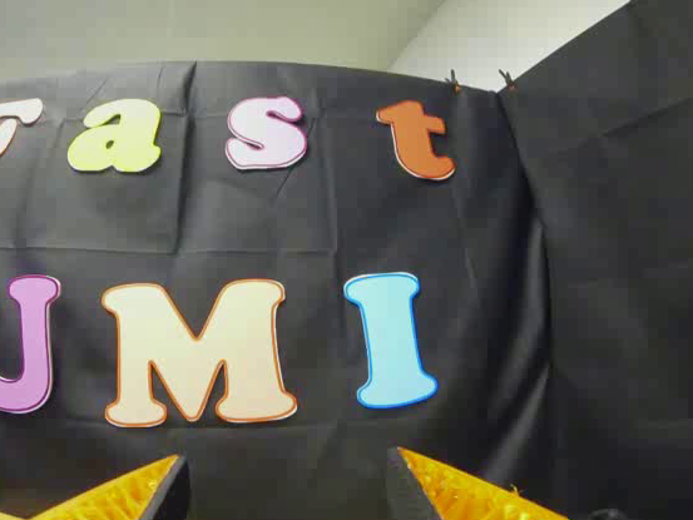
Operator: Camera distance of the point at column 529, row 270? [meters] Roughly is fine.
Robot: Approximately 0.91 meters
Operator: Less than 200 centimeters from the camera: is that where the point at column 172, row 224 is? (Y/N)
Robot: Y
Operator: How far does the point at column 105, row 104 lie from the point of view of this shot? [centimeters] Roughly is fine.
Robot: Approximately 71 centimeters
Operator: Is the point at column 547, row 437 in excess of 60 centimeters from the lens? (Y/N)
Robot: Y
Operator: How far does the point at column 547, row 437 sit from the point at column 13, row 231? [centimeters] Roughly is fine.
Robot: Approximately 132 centimeters
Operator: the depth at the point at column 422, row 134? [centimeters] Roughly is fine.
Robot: Approximately 96 centimeters
